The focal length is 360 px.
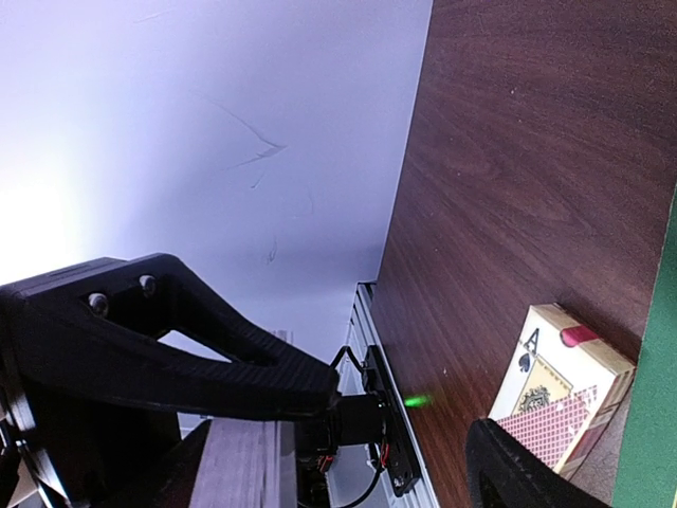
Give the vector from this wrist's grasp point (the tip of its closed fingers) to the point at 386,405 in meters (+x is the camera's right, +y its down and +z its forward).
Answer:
(0.048, 0.126, 0.300)

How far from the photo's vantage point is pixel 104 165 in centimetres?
40.4

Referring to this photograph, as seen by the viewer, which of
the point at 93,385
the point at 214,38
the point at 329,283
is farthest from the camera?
the point at 329,283

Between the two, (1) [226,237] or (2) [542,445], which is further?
(1) [226,237]

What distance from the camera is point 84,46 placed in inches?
12.29

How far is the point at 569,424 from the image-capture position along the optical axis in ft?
0.432

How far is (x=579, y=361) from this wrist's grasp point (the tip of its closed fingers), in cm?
11.2

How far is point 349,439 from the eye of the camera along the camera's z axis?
1.229 feet

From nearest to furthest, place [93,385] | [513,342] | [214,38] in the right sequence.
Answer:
1. [93,385]
2. [513,342]
3. [214,38]

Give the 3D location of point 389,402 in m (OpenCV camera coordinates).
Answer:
(0.054, 0.177, 0.394)

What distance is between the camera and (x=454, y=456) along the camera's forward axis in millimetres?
261

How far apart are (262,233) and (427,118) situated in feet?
0.904

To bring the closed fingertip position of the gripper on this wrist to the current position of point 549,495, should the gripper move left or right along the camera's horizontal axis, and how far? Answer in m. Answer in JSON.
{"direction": "right", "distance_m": 0.037}

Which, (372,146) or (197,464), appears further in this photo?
(372,146)

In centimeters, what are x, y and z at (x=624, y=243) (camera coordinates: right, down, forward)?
(12.9, -0.3, 13.0)

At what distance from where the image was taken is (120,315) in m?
0.084

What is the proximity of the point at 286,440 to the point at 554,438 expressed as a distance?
0.145m

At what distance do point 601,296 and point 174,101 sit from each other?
0.459 metres

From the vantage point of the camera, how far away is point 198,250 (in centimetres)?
49.7

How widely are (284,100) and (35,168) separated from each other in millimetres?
385

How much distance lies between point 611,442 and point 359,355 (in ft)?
1.468

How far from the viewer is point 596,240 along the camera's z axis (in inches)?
5.82

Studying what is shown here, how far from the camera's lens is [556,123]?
0.172m

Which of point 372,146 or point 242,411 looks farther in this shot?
point 372,146

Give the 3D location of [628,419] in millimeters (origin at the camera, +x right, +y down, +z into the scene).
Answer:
(128, 75, 113)

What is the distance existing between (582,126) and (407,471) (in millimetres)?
347

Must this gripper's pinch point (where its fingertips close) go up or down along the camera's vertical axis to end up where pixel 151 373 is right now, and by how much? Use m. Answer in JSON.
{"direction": "up", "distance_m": 0.029}
